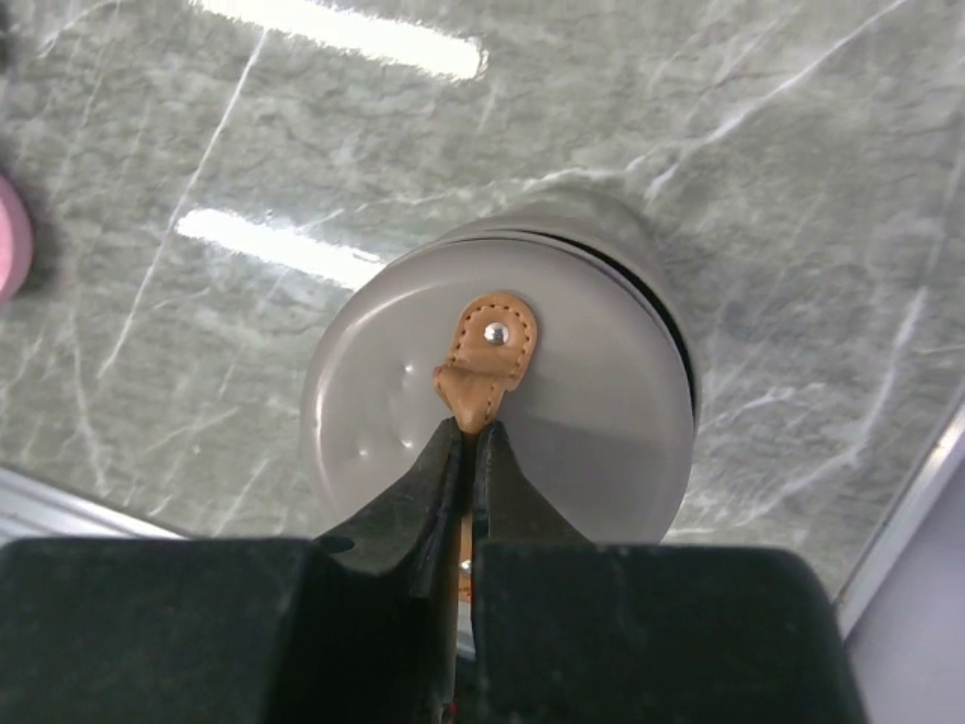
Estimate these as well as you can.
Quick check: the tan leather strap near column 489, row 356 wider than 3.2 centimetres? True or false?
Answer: false
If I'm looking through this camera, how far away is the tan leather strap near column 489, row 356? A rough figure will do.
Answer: around 14 centimetres
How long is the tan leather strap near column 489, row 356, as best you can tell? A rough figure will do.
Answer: around 3 centimetres
